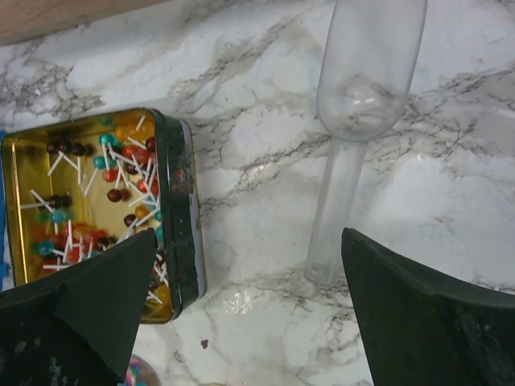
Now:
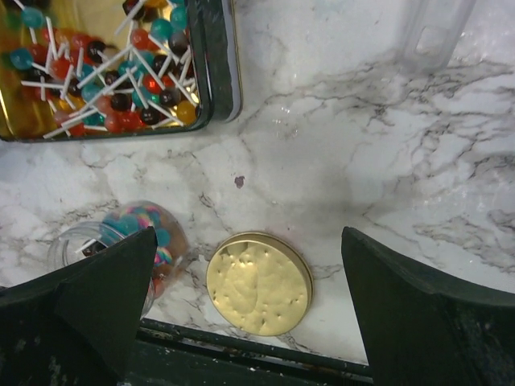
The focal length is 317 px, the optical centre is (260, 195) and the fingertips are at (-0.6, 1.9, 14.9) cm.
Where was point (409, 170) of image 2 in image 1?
[325, 344]
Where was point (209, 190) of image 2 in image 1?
[181, 348]
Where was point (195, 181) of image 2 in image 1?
[171, 340]
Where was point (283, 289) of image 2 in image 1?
out of view
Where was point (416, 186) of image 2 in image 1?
[331, 356]
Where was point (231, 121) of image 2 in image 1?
[198, 300]
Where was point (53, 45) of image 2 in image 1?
[70, 238]
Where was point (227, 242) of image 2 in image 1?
out of view
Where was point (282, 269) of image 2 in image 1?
out of view
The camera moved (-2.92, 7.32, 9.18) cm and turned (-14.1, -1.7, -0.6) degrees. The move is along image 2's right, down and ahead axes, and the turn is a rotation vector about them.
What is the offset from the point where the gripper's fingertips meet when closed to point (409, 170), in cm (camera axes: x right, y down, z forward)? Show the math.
In image 1: (325, 344)
Lens distortion: small
Corrected for the turn = (325, 344) rotated by (14.1, 1.7, 0.6) degrees = (328, 258)
Shift in y = 258 − 170 = 88 px
Pixels from centre = 258 − 195 = 63 px
Depth = (focal length × move down − pixels from centre × move ahead) ÷ shift = (317 × 7.32 − 63 × 9.18) ÷ 88 = (2320.44 − 578.34) ÷ 88 = 1742.1 ÷ 88 = 19.8 cm
Right of the camera ≈ 9.5 cm
Down from the camera ≈ -1.5 cm
From the fingertips = (right, down, depth) − fingertips = (9.5, -1.5, 19.8) − (-0.6, 1.9, 14.9) = (10.1, -3.4, 4.9) cm
Between the fingers? no
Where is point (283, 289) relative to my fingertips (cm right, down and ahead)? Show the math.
In image 1: out of view, so can't triangulate
Depth ≈ 22.9 cm
Right of the camera = (x − centre x) × depth ÷ focal length = (283 − 260) × 22.9 ÷ 317 = 1.7 cm
Down from the camera = (y − centre y) × depth ÷ focal length = (289 − 195) × 22.9 ÷ 317 = 6.8 cm
From the fingertips = (right, down, depth) − fingertips = (1.7, 6.8, 22.9) − (-0.6, 1.9, 14.9) = (2.3, 4.9, 8.0) cm
Between the fingers? no
